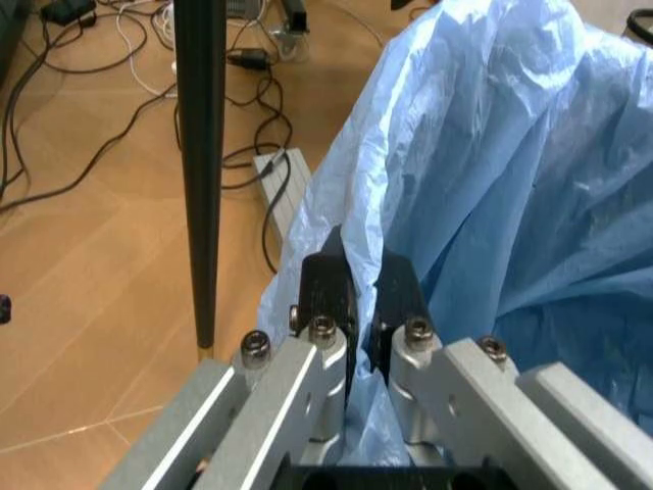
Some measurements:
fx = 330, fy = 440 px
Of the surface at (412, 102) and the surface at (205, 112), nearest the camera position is the surface at (412, 102).
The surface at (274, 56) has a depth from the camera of 1235 millimetres.
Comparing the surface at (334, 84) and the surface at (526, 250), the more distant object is the surface at (334, 84).
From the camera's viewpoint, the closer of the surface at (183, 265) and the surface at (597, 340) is the surface at (597, 340).
